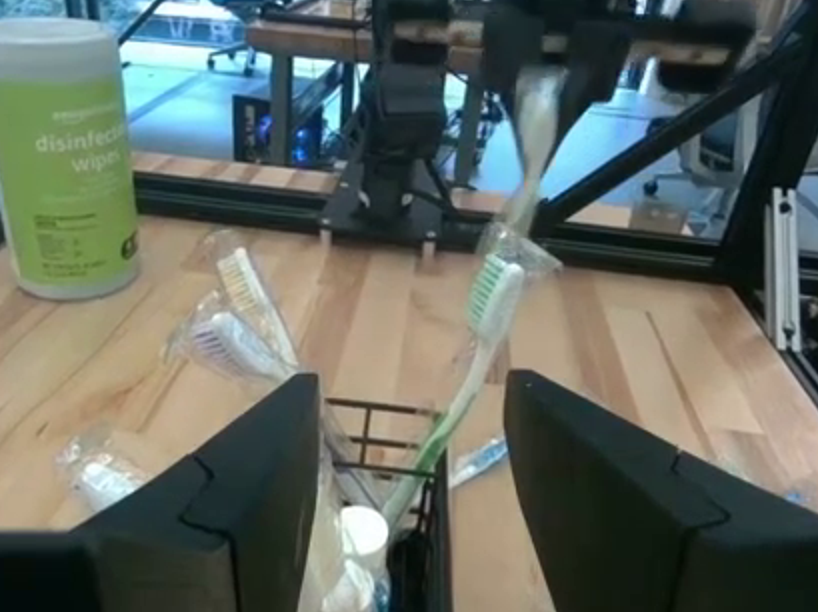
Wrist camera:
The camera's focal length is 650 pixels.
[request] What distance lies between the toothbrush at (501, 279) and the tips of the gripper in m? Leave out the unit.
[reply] 0.127
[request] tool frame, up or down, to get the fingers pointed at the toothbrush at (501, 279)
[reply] down
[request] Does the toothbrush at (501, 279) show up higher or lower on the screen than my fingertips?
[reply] higher
